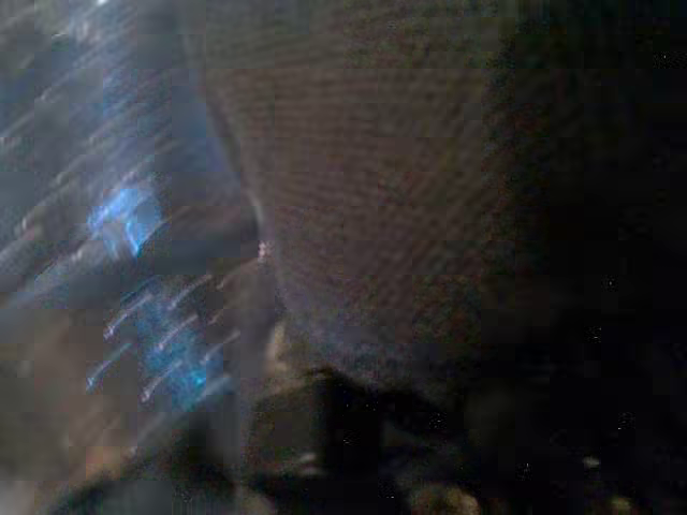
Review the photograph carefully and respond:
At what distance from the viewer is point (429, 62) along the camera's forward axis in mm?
79

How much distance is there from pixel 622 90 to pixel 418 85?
1.38 inches

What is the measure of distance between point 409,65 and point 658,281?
62 millimetres

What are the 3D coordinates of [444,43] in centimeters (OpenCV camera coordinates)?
(1.8, -3.8, 7.8)

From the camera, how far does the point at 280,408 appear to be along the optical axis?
0.243 feet

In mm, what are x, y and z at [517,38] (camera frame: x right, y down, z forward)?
(30, -37, 75)

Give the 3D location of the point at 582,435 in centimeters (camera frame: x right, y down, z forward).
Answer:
(4.3, 3.3, 7.9)

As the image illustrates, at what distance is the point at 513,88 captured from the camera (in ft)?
0.25

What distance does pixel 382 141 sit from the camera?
83 millimetres

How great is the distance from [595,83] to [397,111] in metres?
0.03

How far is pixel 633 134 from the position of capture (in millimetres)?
77

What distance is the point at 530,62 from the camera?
0.247 ft

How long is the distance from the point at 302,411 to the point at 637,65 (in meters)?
0.08

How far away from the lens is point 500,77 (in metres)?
0.08

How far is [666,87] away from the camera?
0.253ft

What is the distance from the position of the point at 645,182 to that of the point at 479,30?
0.04 m

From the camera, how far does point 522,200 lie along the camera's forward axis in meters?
0.08
